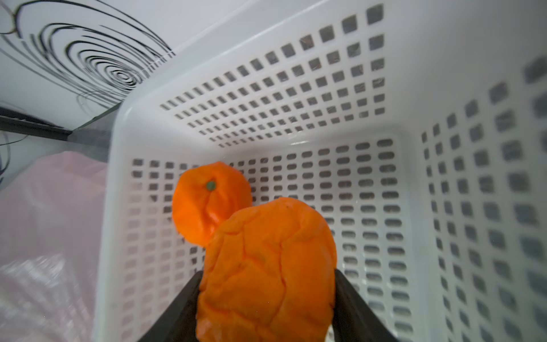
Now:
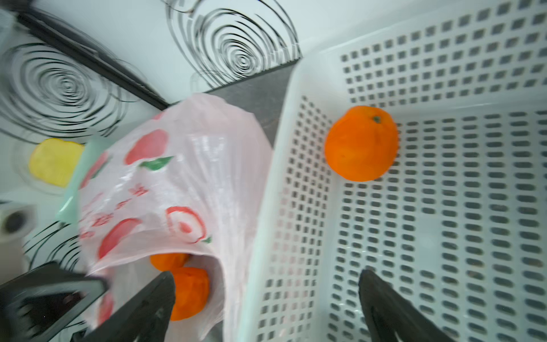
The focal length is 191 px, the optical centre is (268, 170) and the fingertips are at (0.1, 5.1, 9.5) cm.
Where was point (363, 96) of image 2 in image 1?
[219, 136]
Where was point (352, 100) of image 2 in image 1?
[211, 139]
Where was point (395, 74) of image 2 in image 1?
[232, 116]
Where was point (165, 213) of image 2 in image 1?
out of view
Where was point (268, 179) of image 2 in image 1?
[97, 290]
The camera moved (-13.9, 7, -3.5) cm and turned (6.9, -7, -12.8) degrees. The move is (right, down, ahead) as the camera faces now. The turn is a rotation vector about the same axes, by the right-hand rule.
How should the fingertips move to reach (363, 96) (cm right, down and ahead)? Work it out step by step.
In image 1: (219, 136)
Lens distortion: small
With the camera's turn undone = (219, 136) rotated by (-6.9, 7, 12.8) degrees = (250, 153)
Parallax in x = 250 - 363 = -113 px
Pixels from centre = 250 - 268 = -18 px
Depth = (focal length * move right - pixels from centre * move ahead) / parallax = (191 * (-13.9) - (-18) * (-3.5)) / (-113) = (-2654.9 - 63) / (-113) = -2717.9 / (-113) = 24.1 cm
Right of the camera ~ 12.1 cm
Down from the camera ~ -8.6 cm
Offset = (right, down, depth) - fingertips = (12.1, -8.6, 24.1) - (0.1, 5.1, 9.5) = (12.0, -13.7, 14.6) cm
Between the fingers? no
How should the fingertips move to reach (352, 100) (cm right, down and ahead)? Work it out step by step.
In image 1: (211, 139)
Lens distortion: small
With the camera's turn undone = (211, 139) rotated by (-6.9, 7, 12.8) degrees = (241, 154)
Parallax in x = 241 - 352 = -111 px
Pixels from centre = 241 - 268 = -27 px
Depth = (focal length * move right - pixels from centre * move ahead) / parallax = (191 * (-13.9) - (-27) * (-3.5)) / (-111) = (-2654.9 - 94.5) / (-111) = -2749.4 / (-111) = 24.8 cm
Right of the camera ~ 11.0 cm
Down from the camera ~ -8.4 cm
Offset = (right, down, depth) - fingertips = (11.0, -8.4, 24.8) - (0.1, 5.1, 9.5) = (10.9, -13.5, 15.3) cm
Between the fingers? no
